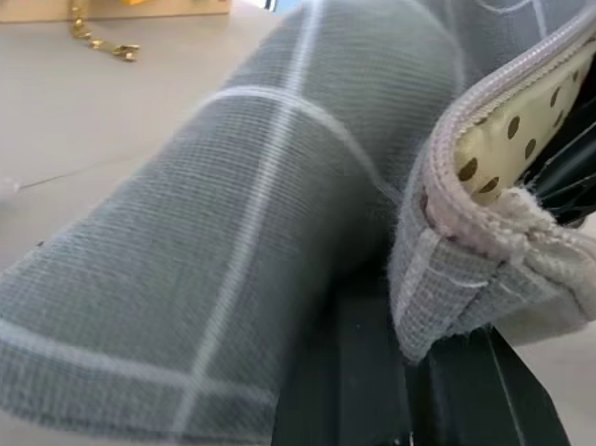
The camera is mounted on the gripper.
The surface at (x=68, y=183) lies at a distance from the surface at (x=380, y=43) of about 0.22 m.
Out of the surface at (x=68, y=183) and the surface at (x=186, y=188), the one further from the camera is the surface at (x=68, y=183).
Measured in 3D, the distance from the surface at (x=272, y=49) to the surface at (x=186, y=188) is 0.03 m.
